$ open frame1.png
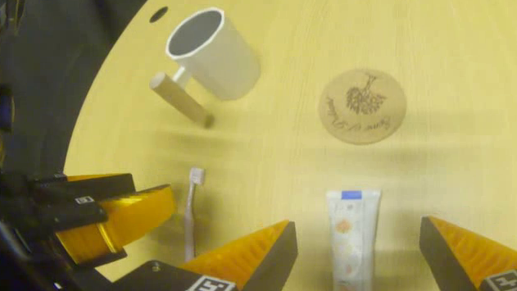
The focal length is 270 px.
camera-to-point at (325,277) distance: 21.8 cm
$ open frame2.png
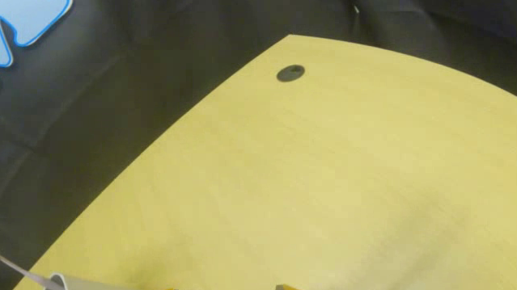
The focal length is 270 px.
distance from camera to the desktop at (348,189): 26.8 cm
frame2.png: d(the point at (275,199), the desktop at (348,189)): 8.8 cm
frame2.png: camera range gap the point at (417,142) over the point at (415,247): 7.6 cm
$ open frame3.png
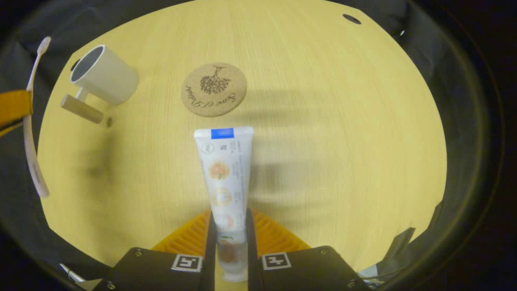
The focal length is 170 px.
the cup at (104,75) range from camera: 13.3 cm
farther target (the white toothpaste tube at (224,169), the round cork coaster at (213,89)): the round cork coaster
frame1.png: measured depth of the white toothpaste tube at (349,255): 20.2 cm
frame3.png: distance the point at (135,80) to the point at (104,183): 20.4 cm
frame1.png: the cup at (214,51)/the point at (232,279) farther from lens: the cup at (214,51)
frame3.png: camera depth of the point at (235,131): 10.3 cm
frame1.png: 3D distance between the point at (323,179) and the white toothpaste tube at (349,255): 8.7 cm
